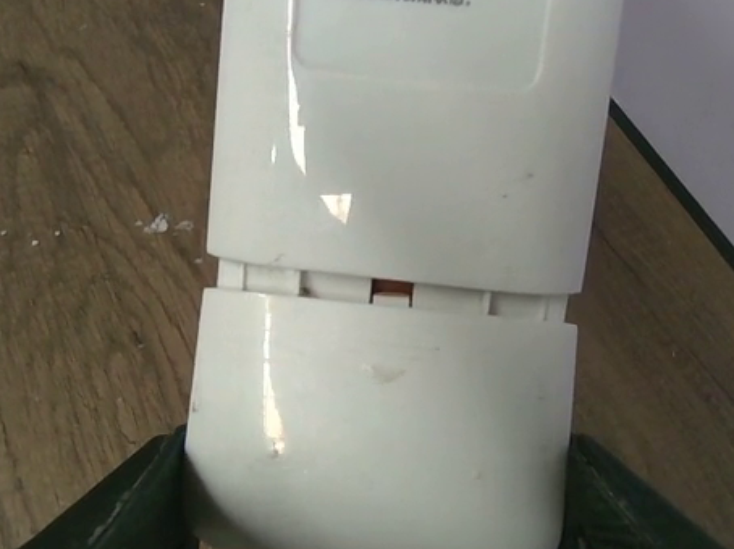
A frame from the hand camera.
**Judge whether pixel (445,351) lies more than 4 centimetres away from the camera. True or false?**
True

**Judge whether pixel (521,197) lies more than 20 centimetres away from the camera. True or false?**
False

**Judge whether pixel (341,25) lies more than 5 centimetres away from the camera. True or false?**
True

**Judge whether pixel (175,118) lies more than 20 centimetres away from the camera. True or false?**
True

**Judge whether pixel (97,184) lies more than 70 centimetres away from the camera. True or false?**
False

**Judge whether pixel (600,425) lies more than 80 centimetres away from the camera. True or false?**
False

